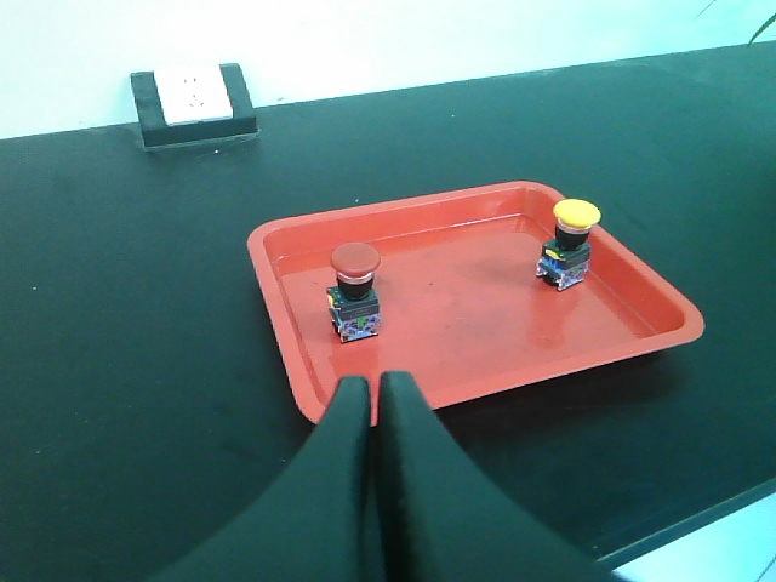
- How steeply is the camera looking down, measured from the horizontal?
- Roughly 39°.
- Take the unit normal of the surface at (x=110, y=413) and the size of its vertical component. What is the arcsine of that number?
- Roughly 90°.
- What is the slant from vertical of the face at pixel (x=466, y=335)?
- Roughly 90°.
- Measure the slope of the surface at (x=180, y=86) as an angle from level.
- Roughly 30°.
